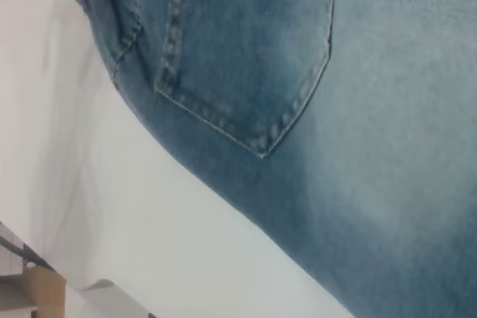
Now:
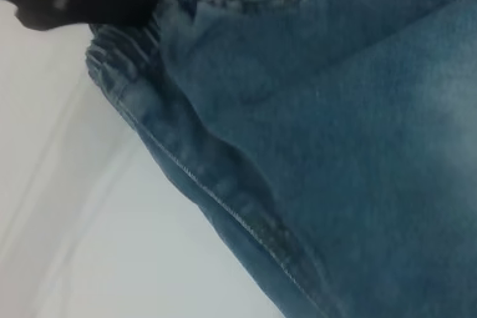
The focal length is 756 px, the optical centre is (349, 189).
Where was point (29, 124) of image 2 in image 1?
out of view
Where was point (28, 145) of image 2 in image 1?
out of view
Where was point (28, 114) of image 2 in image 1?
out of view
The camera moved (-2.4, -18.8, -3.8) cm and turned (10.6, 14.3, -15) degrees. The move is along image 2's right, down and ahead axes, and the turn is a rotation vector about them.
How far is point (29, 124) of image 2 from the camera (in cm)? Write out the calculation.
Match in image 1: out of view, so can't triangulate
Estimated depth ≈ 51.0 cm
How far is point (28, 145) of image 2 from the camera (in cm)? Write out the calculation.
Match in image 1: out of view, so can't triangulate
Estimated depth ≈ 50.6 cm
